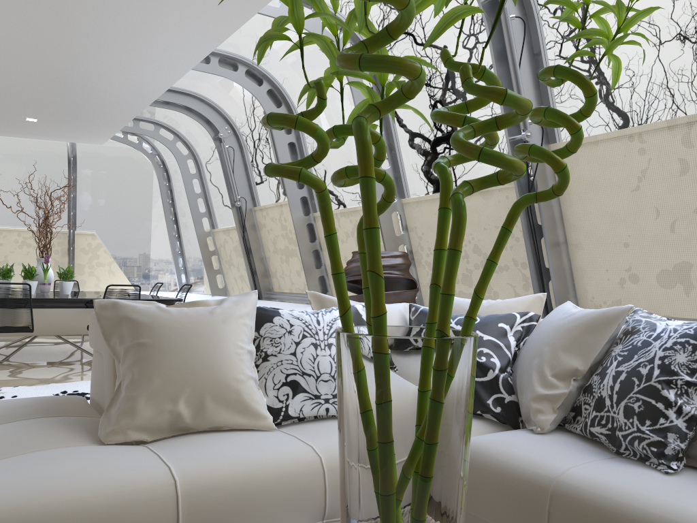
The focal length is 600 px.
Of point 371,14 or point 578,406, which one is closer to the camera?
point 578,406

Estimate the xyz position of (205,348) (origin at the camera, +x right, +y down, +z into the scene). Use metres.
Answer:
(-0.49, 0.30, 2.08)

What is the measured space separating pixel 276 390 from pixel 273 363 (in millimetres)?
105

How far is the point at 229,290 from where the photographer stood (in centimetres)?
922

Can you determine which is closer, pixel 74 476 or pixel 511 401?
pixel 74 476

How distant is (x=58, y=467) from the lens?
1631mm

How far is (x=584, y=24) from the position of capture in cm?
92

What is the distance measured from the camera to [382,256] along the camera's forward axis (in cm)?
420

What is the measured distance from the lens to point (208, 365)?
6.75ft

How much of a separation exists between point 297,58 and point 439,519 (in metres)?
5.52

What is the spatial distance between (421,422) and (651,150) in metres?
3.15

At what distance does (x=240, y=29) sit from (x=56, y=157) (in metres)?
5.70

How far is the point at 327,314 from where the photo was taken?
8.10 ft

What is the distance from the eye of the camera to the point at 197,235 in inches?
356

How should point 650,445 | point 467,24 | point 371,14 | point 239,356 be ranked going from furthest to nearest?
point 371,14 > point 467,24 > point 239,356 > point 650,445

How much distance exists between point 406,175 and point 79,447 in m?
3.87

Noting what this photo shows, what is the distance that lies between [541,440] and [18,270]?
10026 mm

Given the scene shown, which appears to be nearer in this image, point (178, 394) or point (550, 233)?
point (178, 394)

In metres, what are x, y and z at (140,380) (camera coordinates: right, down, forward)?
(-0.69, 0.39, 2.00)

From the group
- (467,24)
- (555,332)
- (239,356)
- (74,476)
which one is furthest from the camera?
(467,24)

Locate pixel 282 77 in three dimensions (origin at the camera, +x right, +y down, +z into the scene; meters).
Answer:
(-0.68, -1.89, 6.18)

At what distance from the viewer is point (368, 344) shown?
2.55 feet

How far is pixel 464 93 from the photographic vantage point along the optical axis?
14.6 feet
